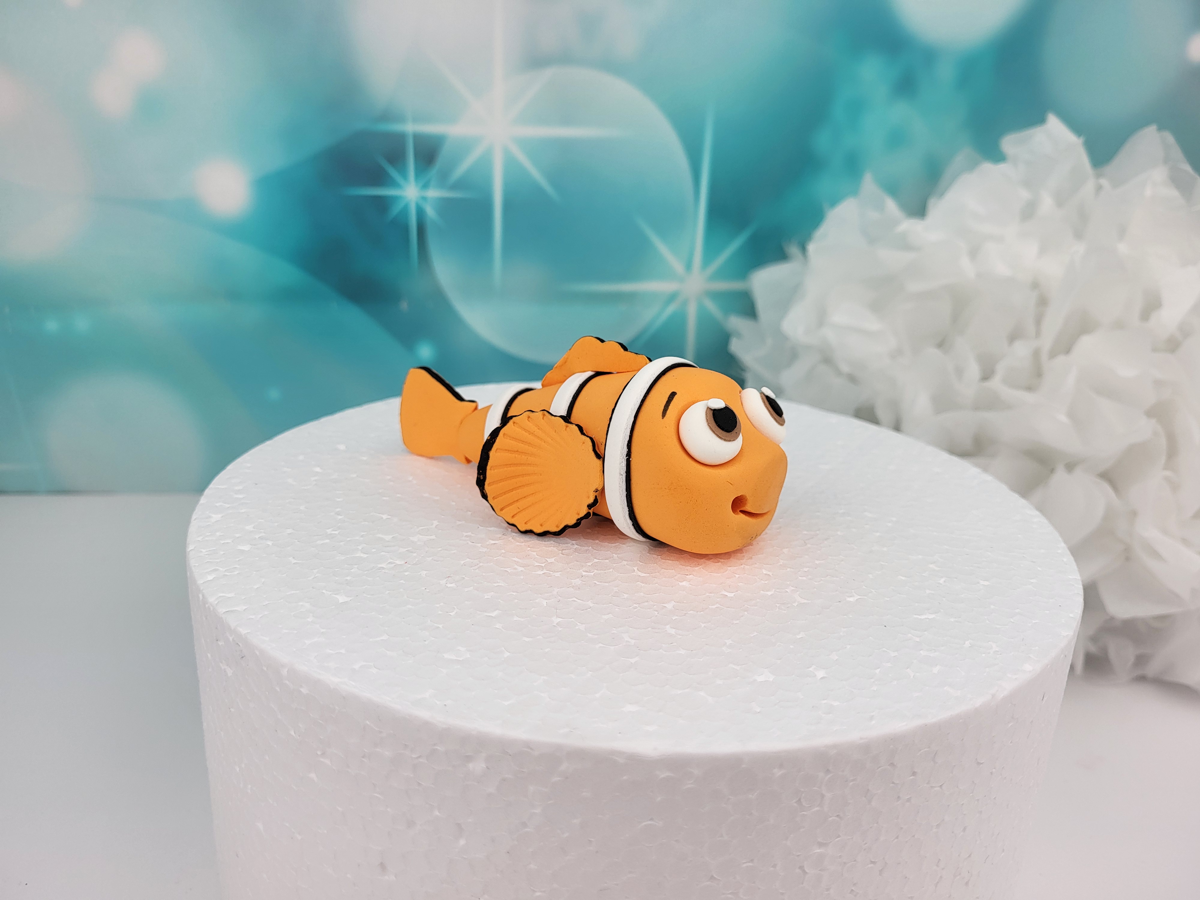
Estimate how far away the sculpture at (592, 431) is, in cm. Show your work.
Edges: (401, 416), (785, 461)
Physical size ≈ 8.6 cm
Size in the image = √((785 - 401)² + (461 - 416)²) = 387 px
Focal length ≈ 900 px
Distance from the camera = focal length × physical size / size in the image = 900 × 8.6 / 387 = 20.0 cm
